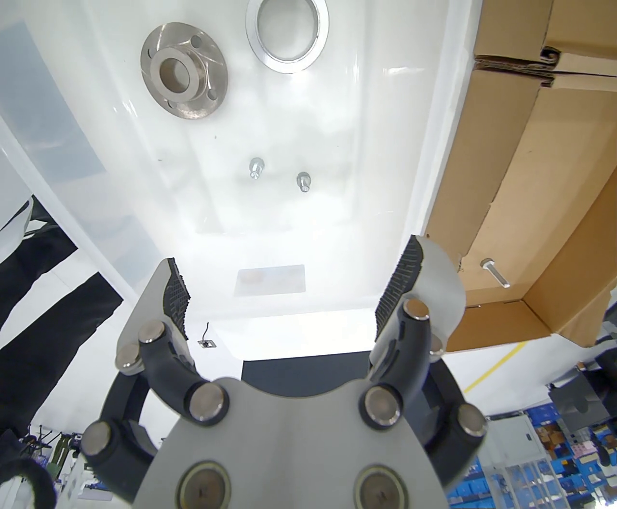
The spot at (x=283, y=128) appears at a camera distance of 0.18 m.
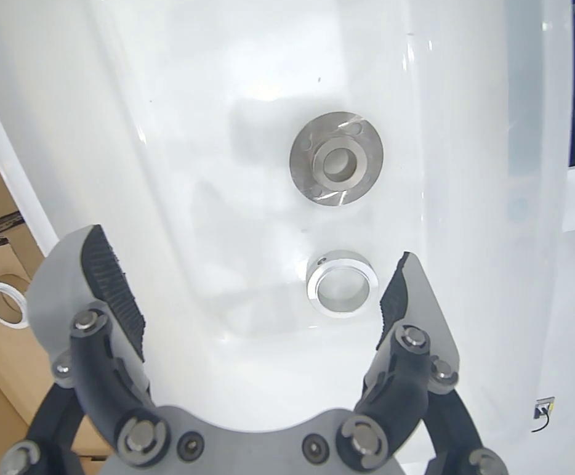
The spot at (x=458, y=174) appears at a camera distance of 0.19 m.
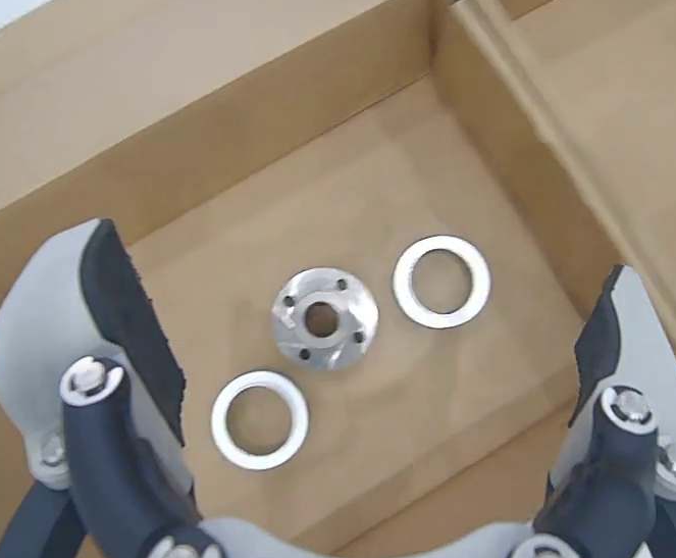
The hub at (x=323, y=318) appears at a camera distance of 0.26 m.
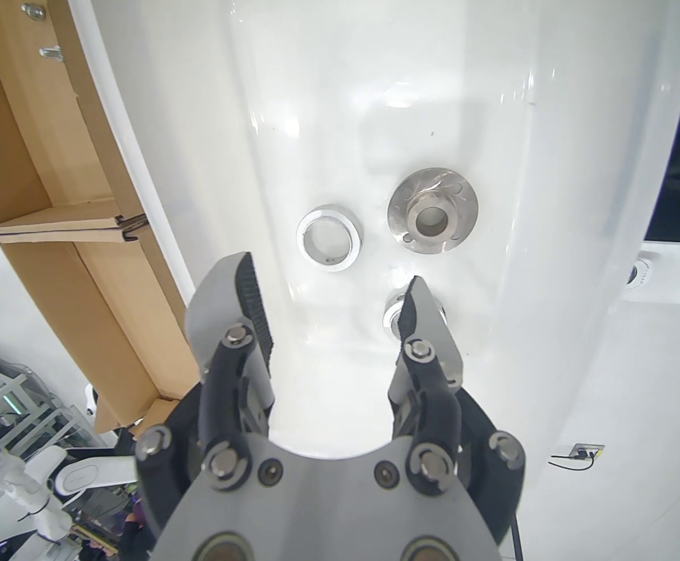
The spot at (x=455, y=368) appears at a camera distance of 0.09 m.
